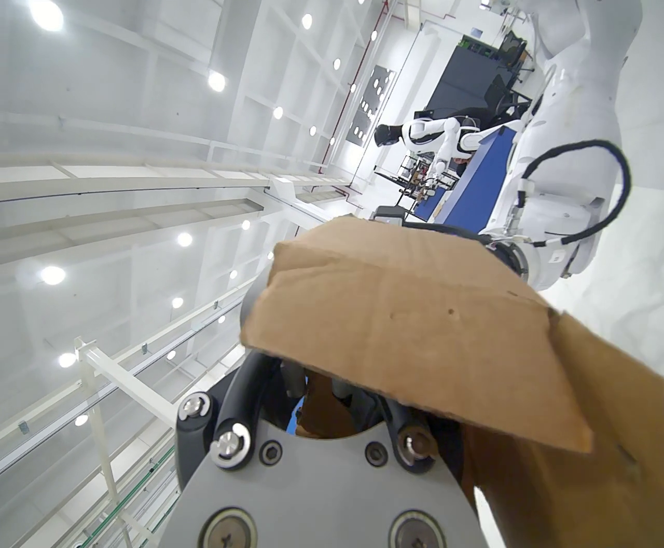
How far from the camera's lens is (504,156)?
0.84 m

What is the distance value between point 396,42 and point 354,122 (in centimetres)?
239.8

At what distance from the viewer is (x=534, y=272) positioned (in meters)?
0.22

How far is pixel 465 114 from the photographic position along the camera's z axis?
2.05m

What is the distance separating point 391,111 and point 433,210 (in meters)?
6.25

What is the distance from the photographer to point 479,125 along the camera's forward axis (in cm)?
204.5

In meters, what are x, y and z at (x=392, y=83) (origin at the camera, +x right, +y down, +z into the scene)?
(2.015, -5.719, 6.935)

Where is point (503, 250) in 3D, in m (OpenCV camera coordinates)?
(0.167, -0.028, 0.225)

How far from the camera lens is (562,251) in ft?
0.77

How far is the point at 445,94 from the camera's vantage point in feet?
16.84

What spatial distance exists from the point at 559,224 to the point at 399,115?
8.61m

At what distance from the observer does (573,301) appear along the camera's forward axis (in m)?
0.37

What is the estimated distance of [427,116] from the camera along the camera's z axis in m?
2.05

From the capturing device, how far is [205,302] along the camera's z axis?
532.2 cm

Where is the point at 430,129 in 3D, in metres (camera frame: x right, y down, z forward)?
(0.877, -1.241, 1.984)
